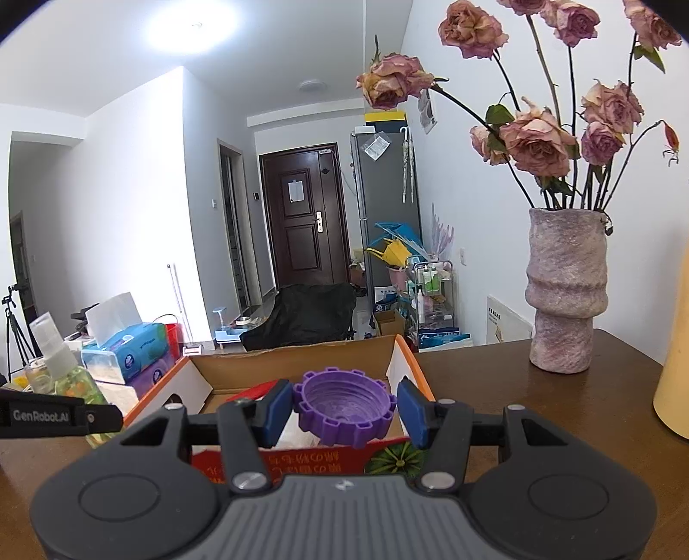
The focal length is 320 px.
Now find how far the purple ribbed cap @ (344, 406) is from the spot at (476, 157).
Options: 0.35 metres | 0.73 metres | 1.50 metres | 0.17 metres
1.50 metres
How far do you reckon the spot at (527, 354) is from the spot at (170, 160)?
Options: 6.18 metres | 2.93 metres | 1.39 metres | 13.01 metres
2.93 metres
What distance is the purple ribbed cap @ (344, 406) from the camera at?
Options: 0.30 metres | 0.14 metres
0.14 metres
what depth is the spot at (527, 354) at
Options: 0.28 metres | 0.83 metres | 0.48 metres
0.48 metres
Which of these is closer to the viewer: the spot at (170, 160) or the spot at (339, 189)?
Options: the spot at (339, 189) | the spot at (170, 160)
the spot at (170, 160)
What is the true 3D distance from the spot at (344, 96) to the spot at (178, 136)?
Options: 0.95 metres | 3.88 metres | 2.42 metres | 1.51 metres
2.42 metres
